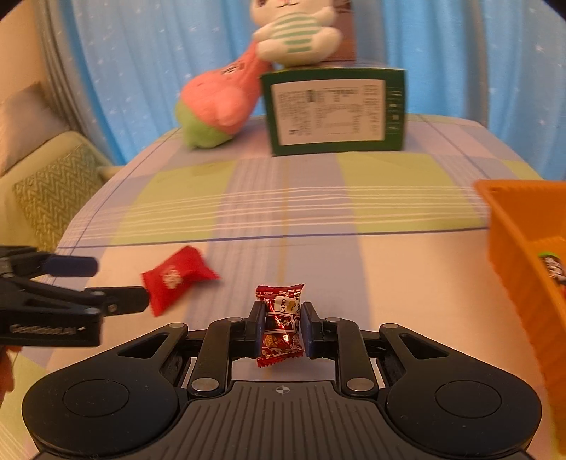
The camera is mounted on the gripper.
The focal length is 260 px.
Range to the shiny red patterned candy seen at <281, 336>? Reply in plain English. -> The depth of the shiny red patterned candy seen at <281, 336> is 128mm.
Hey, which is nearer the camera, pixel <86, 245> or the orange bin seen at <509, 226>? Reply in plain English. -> Pixel <86, 245> and the orange bin seen at <509, 226> differ in depth, and the closer of them is the orange bin seen at <509, 226>.
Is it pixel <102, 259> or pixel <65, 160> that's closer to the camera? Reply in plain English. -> Of pixel <65, 160> and pixel <102, 259>, the one nearer the lens is pixel <102, 259>.
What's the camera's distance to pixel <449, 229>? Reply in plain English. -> In this image, the depth of pixel <449, 229> is roughly 228mm.
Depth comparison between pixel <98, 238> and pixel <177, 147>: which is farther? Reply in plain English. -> In this photo, of pixel <98, 238> and pixel <177, 147>, the more distant one is pixel <177, 147>.
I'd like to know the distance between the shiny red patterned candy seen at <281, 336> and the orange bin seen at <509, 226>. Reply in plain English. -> The shiny red patterned candy seen at <281, 336> and the orange bin seen at <509, 226> sit about 173mm from each other.
